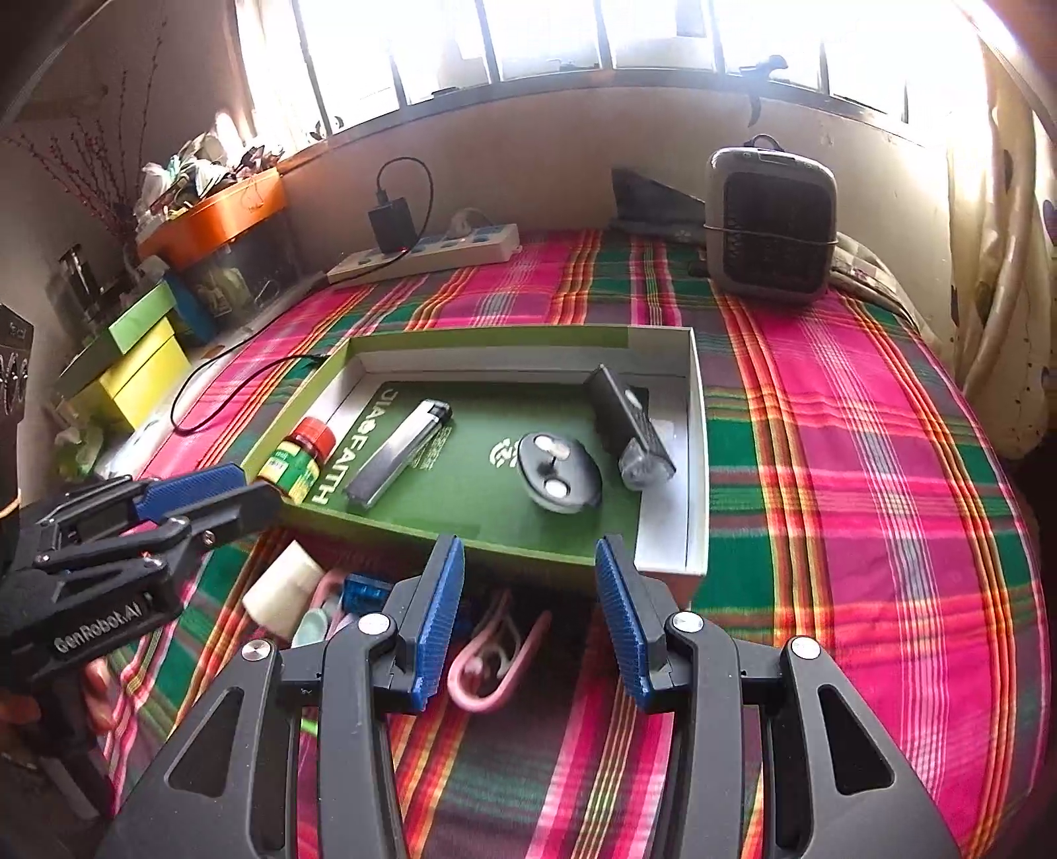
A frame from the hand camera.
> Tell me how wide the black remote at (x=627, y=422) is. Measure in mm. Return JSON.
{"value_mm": 24}
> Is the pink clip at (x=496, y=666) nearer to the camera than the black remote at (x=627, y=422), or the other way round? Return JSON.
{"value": "pink clip"}
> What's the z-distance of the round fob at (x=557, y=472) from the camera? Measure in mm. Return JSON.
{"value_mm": 177}
